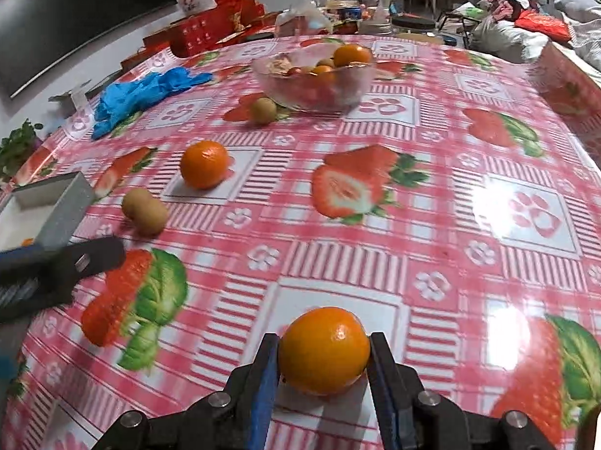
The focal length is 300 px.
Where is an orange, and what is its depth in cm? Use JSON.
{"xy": [325, 348], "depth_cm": 9.7}
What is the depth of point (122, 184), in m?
0.241
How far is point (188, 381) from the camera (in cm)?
13.4
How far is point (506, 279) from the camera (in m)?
0.149
